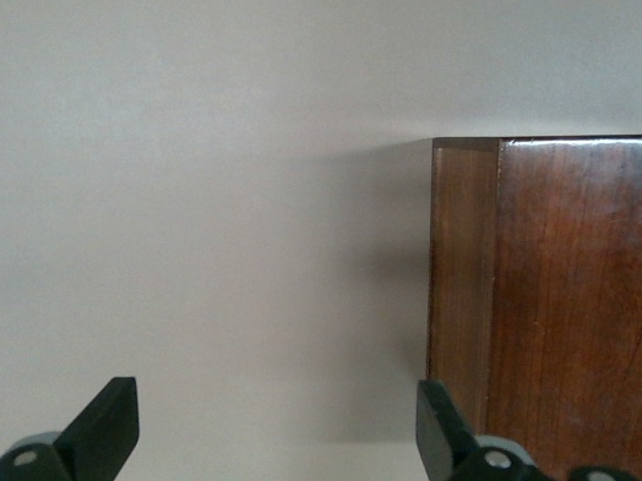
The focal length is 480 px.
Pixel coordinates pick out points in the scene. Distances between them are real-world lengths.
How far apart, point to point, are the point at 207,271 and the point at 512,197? 38.0 cm.
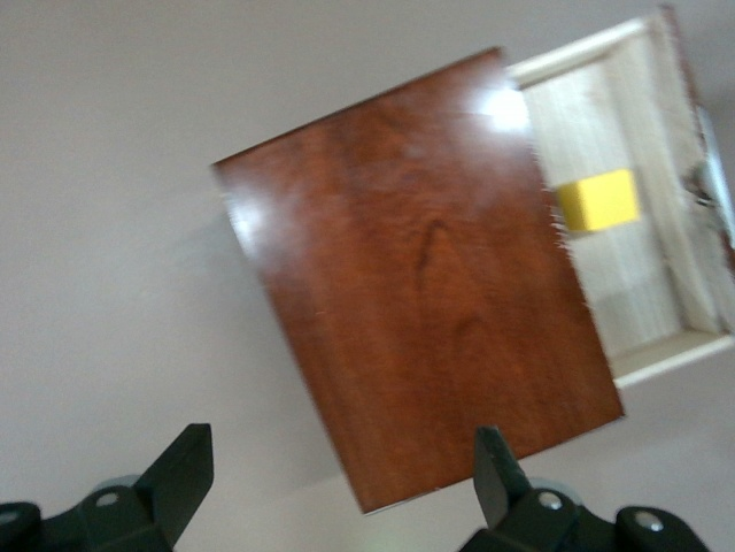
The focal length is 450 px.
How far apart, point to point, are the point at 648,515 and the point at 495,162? 31.4 cm.
